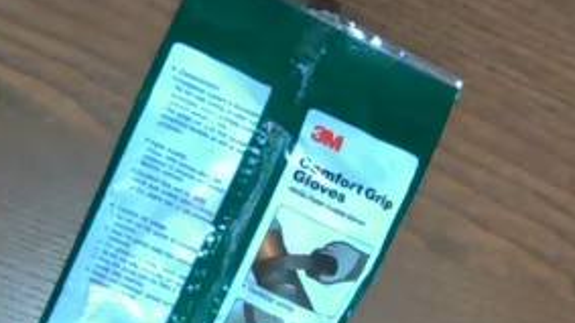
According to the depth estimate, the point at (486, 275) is 333 millimetres from the camera.
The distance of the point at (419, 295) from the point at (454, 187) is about 56 millimetres.
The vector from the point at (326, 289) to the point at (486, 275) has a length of 87 millimetres.
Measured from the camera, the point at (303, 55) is 310 millimetres away.
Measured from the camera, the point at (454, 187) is 330 millimetres away.
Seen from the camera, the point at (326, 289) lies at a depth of 306 millimetres.
